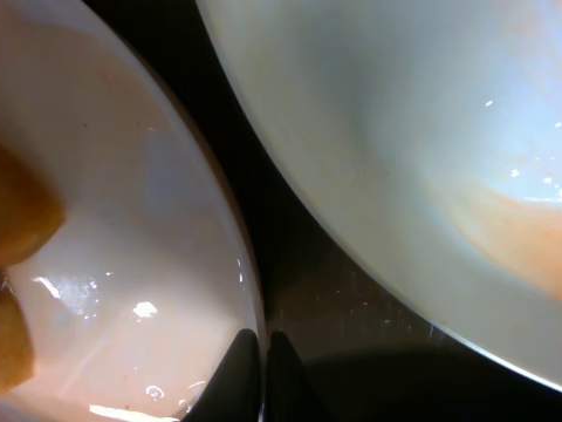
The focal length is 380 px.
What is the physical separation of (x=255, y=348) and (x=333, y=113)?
5.4cm

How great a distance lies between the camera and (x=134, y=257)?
0.361ft

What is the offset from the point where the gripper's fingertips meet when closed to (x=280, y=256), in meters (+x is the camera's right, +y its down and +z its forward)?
(0.005, -0.022, 0.007)

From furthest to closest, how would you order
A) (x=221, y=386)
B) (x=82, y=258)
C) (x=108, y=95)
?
(x=82, y=258) > (x=108, y=95) > (x=221, y=386)

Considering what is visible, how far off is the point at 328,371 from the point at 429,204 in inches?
2.31

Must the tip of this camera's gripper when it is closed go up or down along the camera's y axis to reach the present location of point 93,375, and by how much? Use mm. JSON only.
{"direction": "down", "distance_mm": 25}

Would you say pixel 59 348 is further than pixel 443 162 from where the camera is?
Yes

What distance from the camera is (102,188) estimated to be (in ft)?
0.34

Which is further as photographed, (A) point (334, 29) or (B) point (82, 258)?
(B) point (82, 258)

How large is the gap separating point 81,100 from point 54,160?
0.070 feet

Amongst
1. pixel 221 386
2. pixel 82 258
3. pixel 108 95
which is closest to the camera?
pixel 221 386

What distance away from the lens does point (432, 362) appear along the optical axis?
10.3 cm

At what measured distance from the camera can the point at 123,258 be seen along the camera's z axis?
11.1 centimetres

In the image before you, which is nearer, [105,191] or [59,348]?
[105,191]

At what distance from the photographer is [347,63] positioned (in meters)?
0.08

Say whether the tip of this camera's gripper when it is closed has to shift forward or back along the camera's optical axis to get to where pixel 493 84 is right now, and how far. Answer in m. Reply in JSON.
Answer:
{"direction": "back", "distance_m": 0.019}

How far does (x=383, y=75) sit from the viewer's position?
0.259 feet

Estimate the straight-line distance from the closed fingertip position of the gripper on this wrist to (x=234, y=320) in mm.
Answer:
16

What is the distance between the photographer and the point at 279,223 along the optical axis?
9.8 cm

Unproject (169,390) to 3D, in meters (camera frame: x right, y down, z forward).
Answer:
(-0.037, 0.059, 0.124)

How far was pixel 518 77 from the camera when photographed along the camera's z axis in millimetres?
75

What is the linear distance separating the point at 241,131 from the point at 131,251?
49mm

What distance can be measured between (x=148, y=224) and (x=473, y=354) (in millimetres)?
92

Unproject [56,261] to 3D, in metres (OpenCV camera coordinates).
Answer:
(-0.072, 0.016, 0.118)

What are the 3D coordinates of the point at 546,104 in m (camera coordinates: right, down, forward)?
(0.051, -0.020, 0.075)

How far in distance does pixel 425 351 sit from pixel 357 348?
18 mm

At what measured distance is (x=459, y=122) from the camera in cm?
8.0
